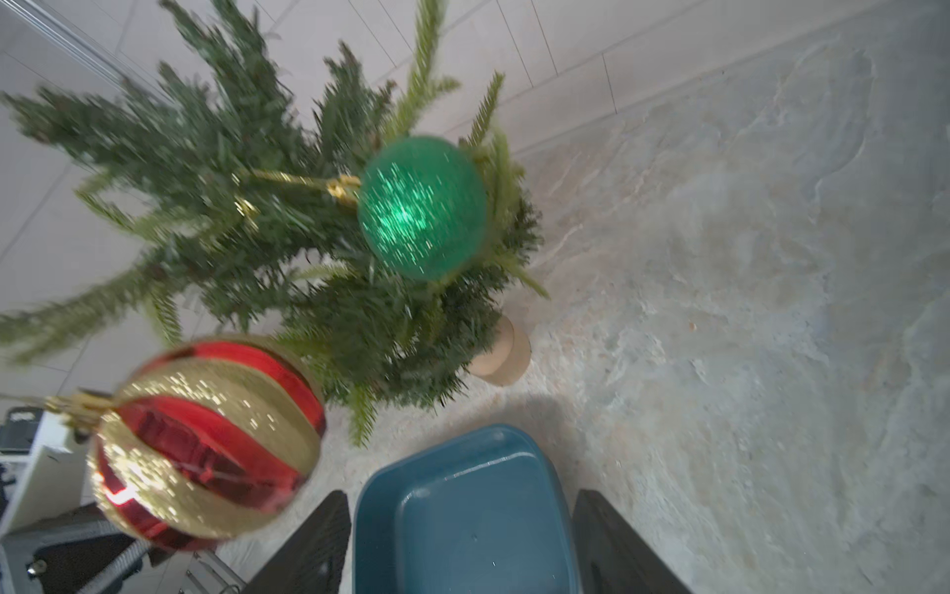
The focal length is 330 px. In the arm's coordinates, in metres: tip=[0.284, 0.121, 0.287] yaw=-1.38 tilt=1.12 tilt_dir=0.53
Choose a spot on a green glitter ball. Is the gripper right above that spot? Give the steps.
Green glitter ball: pixel (423, 203)
Where the gripper would land: (641, 525)
Gap right in the picture ≈ -0.005 m
Gap up in the picture ≈ 0.101 m
Picture right, in the arm's axes = (cos(yaw), sin(yaw)) = (cos(-1.38), sin(-1.38)) = (0.190, -0.982)
Picture up, in the arm's axes = (-sin(yaw), cos(yaw)) = (0.982, 0.190)
Move = gap right · picture right + gap up · picture up = -0.005 · (0.190, -0.982) + 0.101 · (0.982, 0.190) = (0.098, 0.024) m
Target = tip + move = (0.284, 0.121) + (0.098, 0.024) = (0.382, 0.145) m
Length of the move = √(0.098² + 0.024²) = 0.101 m
Lined up (within 0.02 m)? 0.101 ≥ 0.02, so no
